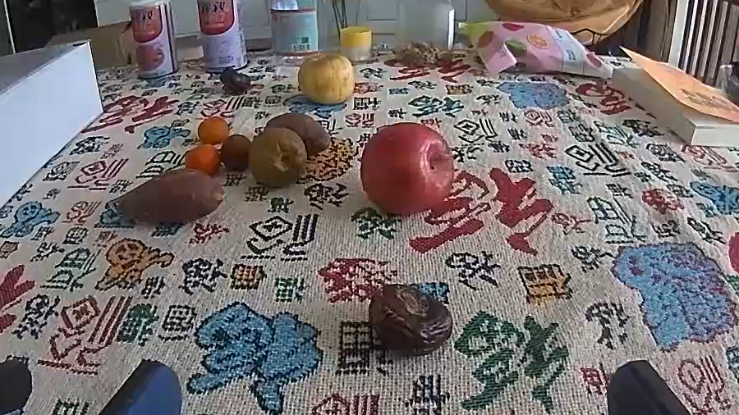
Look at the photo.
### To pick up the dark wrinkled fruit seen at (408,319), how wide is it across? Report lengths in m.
Around 0.043 metres

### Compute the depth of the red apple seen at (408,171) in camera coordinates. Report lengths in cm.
Around 34.0 centimetres

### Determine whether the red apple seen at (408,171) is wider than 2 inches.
Yes

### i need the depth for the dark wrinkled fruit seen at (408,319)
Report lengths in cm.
Around 25.3 centimetres

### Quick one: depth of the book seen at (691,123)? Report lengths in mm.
Around 482 millimetres

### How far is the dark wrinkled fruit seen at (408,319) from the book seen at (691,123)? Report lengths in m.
Around 0.426 metres

